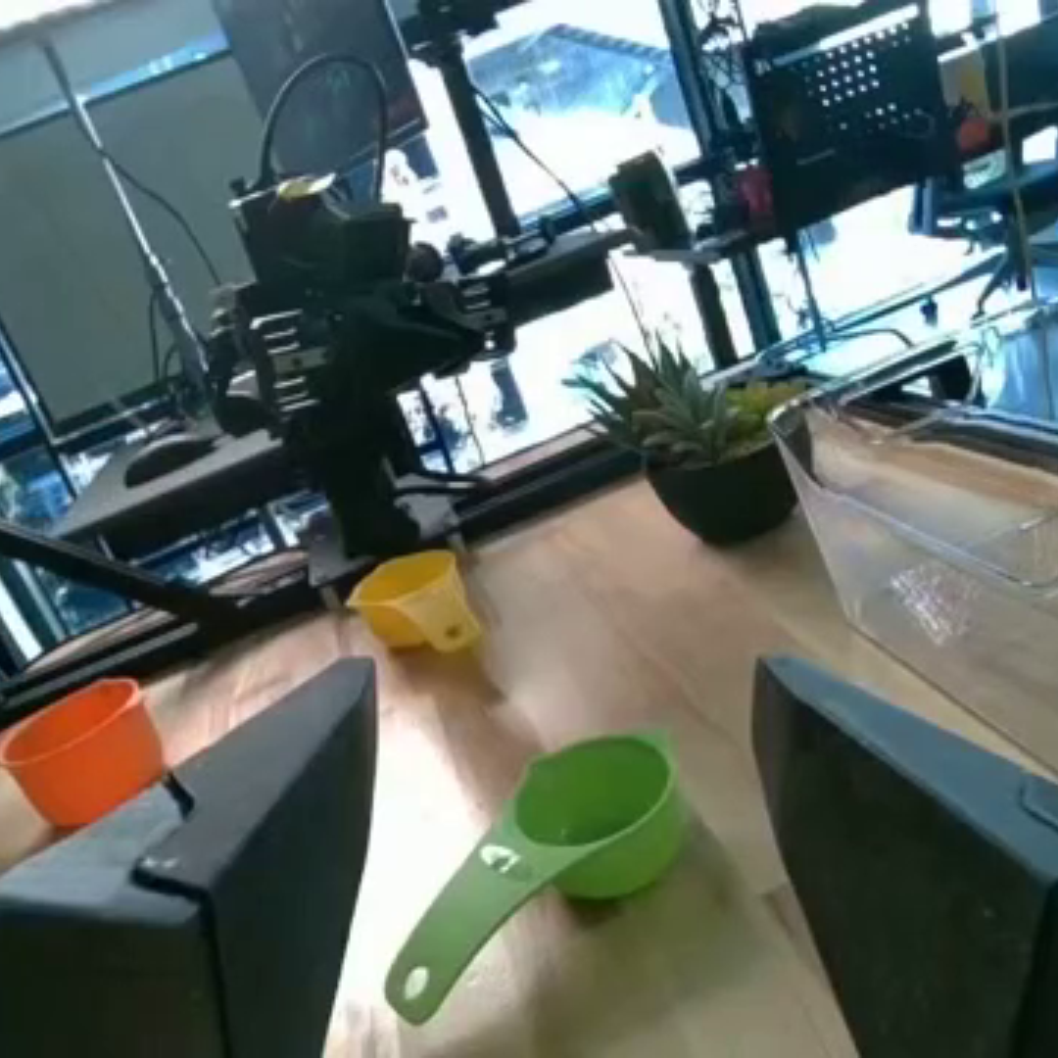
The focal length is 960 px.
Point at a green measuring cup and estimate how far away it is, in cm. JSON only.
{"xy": [601, 780], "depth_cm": 38.7}
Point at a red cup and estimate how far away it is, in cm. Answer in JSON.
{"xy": [77, 750], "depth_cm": 53.3}
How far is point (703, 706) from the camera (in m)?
0.445
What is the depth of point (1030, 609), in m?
0.308
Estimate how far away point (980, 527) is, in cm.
50.8
